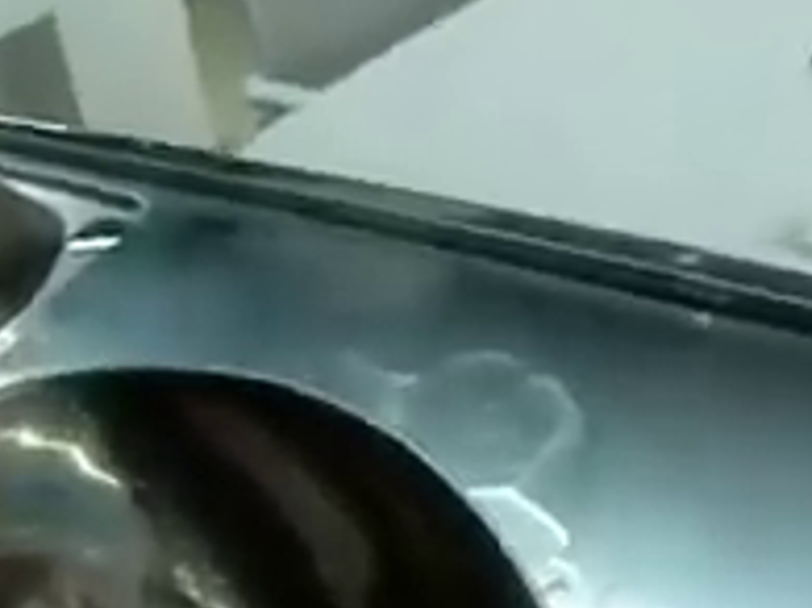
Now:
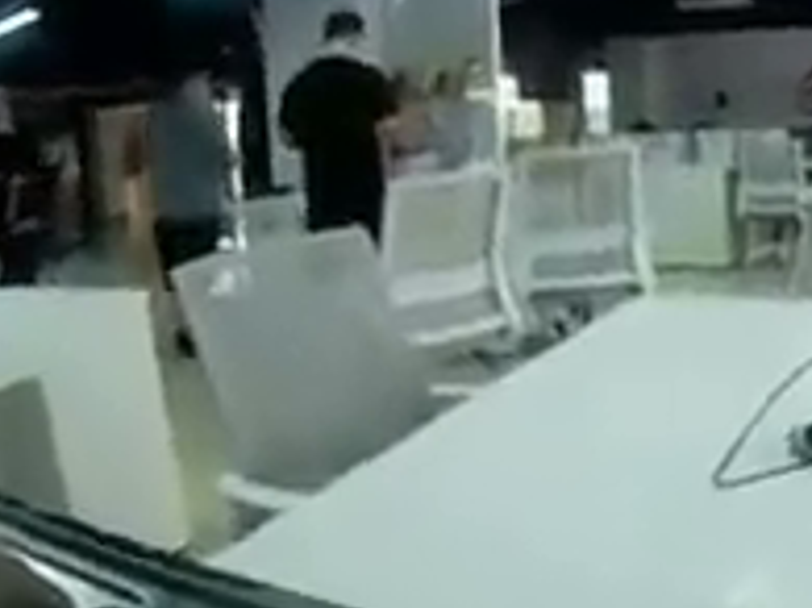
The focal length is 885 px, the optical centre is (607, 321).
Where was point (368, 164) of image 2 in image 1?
out of view
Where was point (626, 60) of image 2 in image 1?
out of view
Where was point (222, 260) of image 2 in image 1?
out of view
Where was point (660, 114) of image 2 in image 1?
out of view
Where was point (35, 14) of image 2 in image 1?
out of view
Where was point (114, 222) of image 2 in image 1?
out of view
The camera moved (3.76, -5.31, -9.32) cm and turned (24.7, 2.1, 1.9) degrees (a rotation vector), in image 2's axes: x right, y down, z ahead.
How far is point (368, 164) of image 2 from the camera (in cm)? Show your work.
Same point in image 1: out of view, so can't triangulate
Depth: about 386.2 cm
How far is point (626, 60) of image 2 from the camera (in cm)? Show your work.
Same point in image 1: out of view, so can't triangulate
Depth: about 541.6 cm
